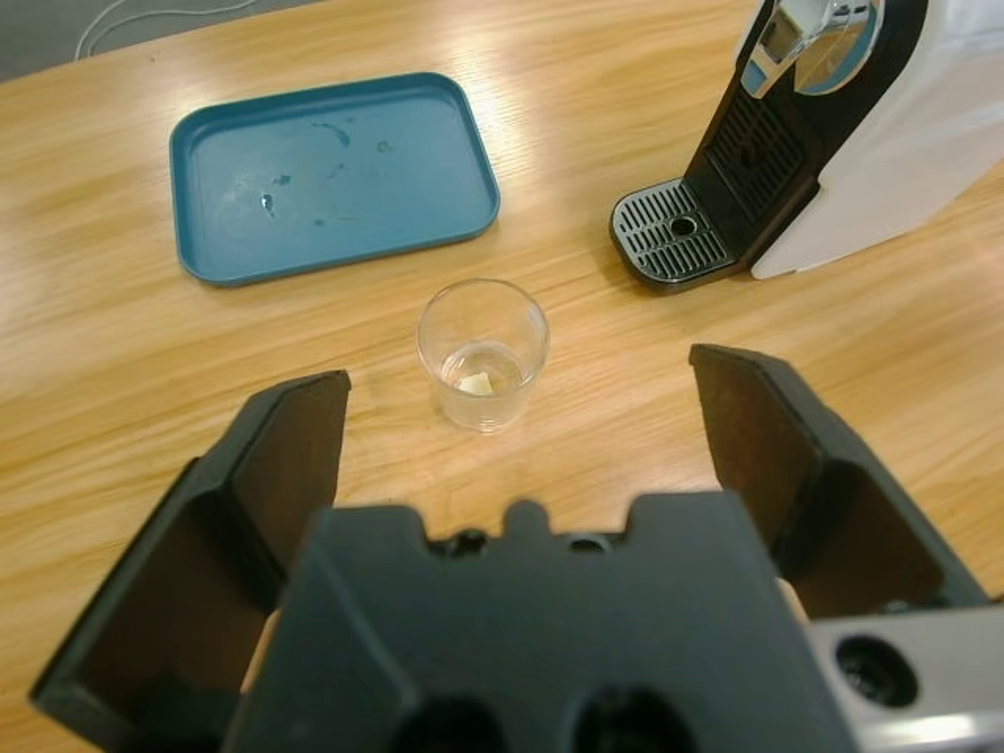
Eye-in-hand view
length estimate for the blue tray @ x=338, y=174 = 24 cm
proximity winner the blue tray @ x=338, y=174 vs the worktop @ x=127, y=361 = the worktop
